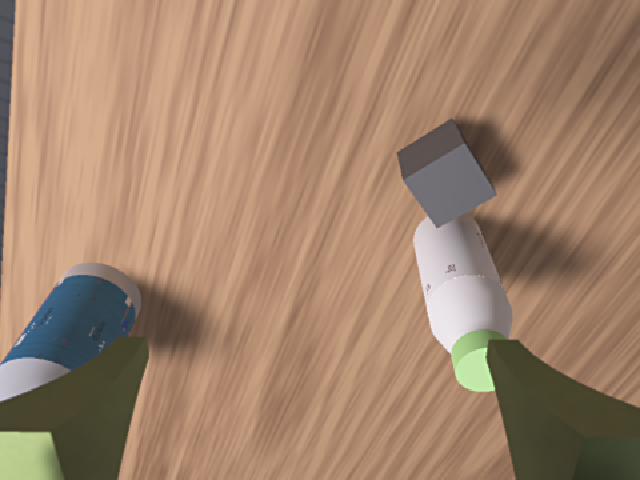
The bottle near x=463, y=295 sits 30 cm from the camera.
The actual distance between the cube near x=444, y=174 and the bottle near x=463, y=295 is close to 7 cm.
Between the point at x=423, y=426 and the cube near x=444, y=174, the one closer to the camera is the cube near x=444, y=174.
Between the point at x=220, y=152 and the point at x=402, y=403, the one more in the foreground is the point at x=220, y=152.
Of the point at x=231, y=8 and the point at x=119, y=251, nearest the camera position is the point at x=231, y=8.
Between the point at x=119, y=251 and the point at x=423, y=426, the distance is 29 cm.
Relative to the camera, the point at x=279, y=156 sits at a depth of 35 cm.
